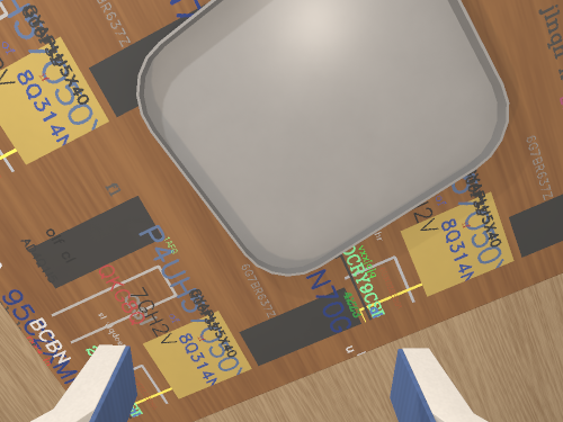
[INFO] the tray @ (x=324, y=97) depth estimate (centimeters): 37.0
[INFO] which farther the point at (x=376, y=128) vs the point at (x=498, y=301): point at (x=498, y=301)
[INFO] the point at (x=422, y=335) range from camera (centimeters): 154.4
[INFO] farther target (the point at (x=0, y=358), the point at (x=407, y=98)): point at (x=0, y=358)
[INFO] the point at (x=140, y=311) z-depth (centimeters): 42.6
